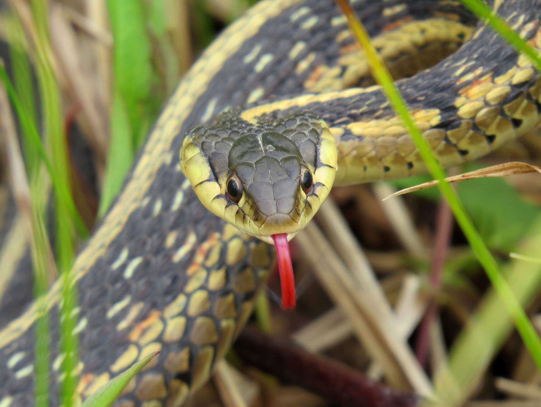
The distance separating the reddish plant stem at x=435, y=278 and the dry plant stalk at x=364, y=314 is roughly 1.0 centimeters.
